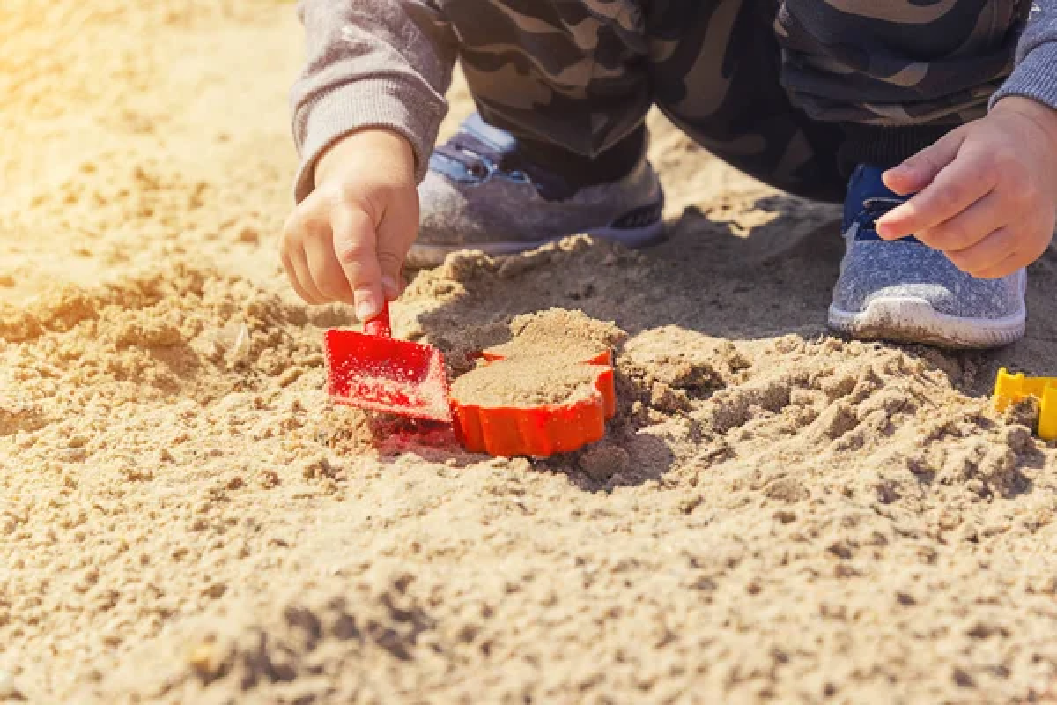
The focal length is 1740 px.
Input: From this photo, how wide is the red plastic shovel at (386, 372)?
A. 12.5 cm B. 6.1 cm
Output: B. 6.1 cm
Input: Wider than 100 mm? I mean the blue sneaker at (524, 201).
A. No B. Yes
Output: A. No
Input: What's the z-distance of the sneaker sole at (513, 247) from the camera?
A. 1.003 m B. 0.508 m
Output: A. 1.003 m
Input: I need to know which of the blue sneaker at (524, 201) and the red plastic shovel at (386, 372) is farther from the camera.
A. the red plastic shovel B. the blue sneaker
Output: B. the blue sneaker
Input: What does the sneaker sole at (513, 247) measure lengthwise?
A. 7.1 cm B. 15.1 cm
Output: B. 15.1 cm
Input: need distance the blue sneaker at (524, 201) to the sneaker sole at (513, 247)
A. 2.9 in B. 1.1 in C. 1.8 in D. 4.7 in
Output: B. 1.1 in
